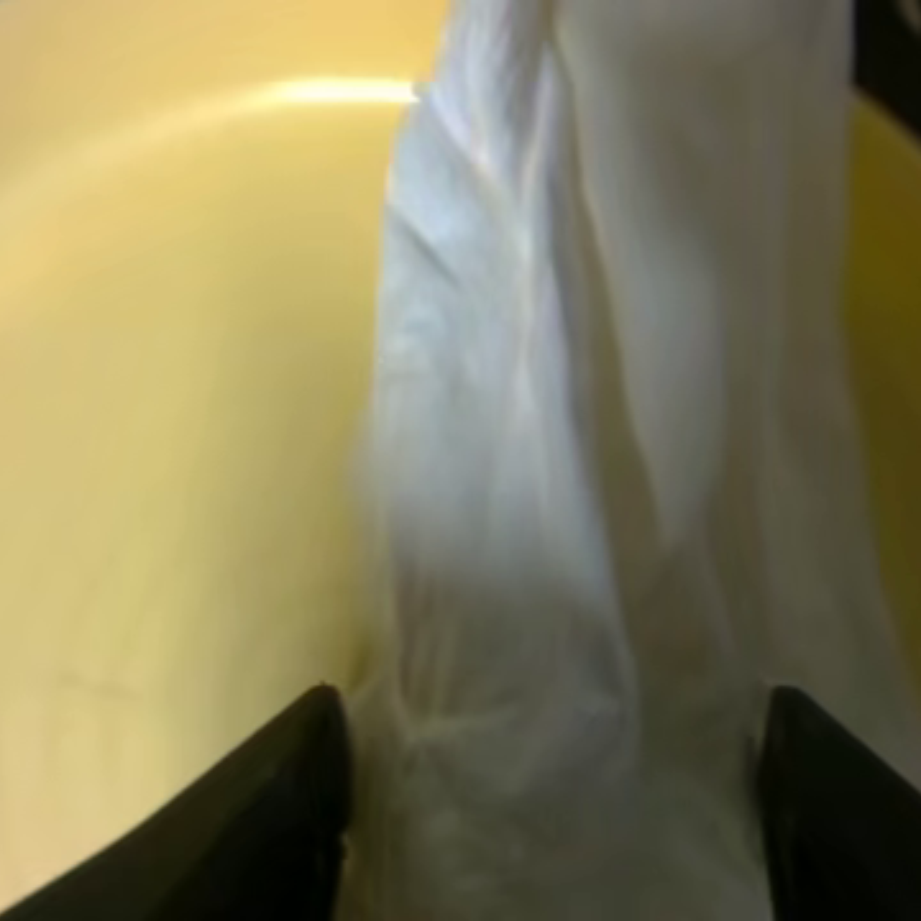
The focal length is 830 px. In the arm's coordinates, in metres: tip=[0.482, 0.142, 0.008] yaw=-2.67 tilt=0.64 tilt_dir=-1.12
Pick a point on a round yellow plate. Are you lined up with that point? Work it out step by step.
Round yellow plate: at (60, 203)
Spot straight below the gripper: (543, 762)
Error right in the picture ~ -0.061 m
Error up in the picture ~ 0.066 m
Picture right, in the arm's axes = (cos(yaw), sin(yaw)) = (cos(-2.67), sin(-2.67)) = (-0.891, -0.454)
Picture up, in the arm's axes = (-sin(yaw), cos(yaw)) = (0.454, -0.891)
Move = error right * picture right + error up * picture up = -0.061 * (-0.891, -0.454) + 0.066 * (0.454, -0.891) = (0.084, -0.031) m
Goal = tip + move = (0.482, 0.142) + (0.084, -0.031) = (0.566, 0.111) m
Distance to move = sqrt(0.084**2 + (-0.031)**2) = 0.090 m
Lined up (within 0.02 m)? 0.090 >= 0.02, so no
